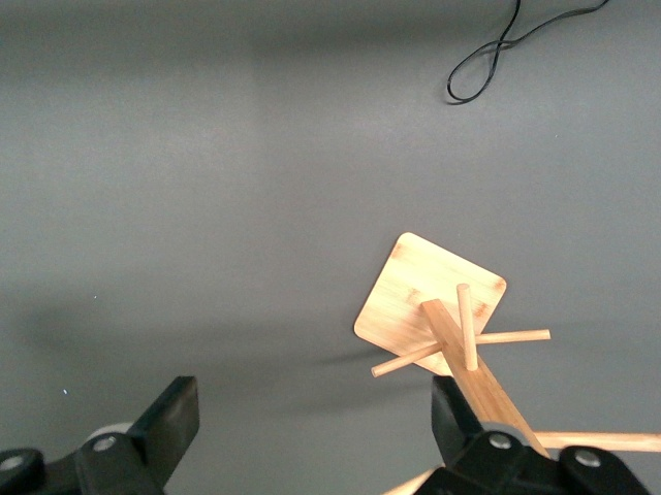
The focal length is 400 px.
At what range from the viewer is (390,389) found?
0.575 metres

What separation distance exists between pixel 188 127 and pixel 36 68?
222mm

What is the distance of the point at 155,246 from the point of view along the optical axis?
56.5 centimetres

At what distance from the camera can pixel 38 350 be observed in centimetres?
59.6

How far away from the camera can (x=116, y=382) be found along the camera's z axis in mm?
597

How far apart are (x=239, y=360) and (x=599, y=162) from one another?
0.562 metres

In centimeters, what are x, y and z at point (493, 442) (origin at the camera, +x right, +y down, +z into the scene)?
(4.3, 5.2, 10.6)

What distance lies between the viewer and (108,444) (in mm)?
105

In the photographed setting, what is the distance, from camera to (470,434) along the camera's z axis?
0.113m

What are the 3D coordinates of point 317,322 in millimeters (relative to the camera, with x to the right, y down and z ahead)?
(-22, 104, 567)

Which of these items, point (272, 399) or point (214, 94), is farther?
point (272, 399)

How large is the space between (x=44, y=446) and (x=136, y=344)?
0.760ft

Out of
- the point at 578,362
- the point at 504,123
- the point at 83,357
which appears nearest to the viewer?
the point at 504,123

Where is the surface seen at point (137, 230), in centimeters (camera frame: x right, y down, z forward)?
(-27.7, -2.6, 56.3)

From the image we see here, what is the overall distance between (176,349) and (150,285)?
101mm

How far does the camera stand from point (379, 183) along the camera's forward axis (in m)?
0.536

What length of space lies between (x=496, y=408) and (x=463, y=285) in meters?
0.090

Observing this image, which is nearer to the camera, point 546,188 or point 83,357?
point 546,188

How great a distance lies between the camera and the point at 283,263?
1.831 ft

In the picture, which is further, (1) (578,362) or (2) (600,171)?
(1) (578,362)

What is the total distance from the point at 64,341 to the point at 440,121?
0.627m

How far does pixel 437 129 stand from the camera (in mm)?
523

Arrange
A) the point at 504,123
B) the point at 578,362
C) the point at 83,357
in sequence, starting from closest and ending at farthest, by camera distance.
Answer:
1. the point at 504,123
2. the point at 578,362
3. the point at 83,357
